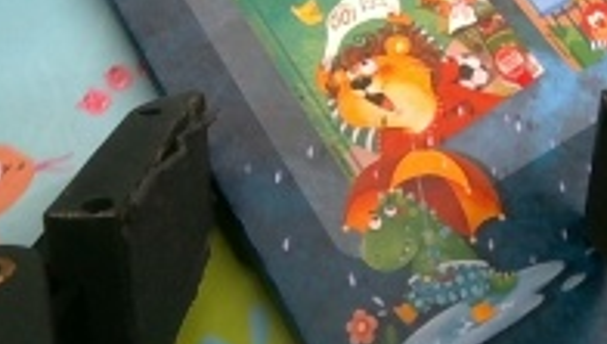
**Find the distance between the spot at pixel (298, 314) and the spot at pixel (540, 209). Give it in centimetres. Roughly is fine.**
about 4 centimetres

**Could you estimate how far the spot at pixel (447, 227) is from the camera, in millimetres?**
about 106 millimetres

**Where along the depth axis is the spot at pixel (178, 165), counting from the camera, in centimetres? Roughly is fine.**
about 8 centimetres

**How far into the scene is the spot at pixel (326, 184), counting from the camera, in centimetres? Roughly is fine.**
about 11 centimetres

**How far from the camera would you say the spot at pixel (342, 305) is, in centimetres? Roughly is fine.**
about 10 centimetres

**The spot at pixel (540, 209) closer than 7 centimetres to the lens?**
no

